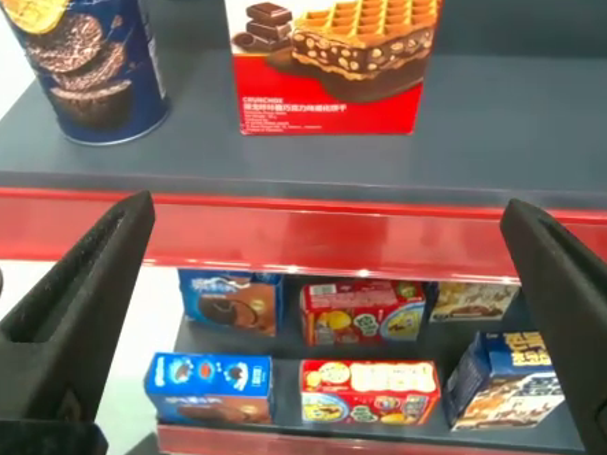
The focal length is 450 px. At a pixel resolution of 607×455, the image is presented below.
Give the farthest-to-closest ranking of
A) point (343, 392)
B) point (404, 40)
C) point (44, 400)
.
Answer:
point (343, 392) → point (404, 40) → point (44, 400)

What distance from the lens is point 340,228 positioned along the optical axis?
0.744 ft

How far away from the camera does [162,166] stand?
23.5 cm

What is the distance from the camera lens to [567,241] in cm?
10.7

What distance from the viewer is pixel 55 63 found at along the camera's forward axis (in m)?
0.21

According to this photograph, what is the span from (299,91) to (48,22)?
12.0 centimetres

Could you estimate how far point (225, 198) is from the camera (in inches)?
9.05

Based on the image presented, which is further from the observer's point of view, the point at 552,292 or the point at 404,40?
the point at 404,40

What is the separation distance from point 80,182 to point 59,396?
183 mm

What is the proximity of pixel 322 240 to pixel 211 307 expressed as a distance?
15.73 inches

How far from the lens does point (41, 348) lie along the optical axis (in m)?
0.07

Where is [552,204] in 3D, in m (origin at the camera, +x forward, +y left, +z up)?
(0.225, -0.124, 0.011)

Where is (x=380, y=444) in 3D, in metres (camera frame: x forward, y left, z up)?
(0.501, -0.087, -0.246)

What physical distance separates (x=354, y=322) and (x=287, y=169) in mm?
361

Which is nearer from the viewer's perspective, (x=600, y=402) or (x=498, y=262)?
(x=600, y=402)

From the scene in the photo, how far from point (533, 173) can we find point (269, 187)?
13.5cm

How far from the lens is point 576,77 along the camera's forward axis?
0.29 metres

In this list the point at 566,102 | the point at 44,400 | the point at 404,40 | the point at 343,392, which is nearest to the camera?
the point at 44,400

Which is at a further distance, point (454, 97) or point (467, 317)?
point (467, 317)

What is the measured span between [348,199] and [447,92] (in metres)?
0.11

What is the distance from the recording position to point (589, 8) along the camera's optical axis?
0.35 m

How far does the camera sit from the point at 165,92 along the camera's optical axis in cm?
25.8

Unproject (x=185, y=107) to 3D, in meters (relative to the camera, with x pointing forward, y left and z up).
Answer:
(0.268, 0.071, 0.072)
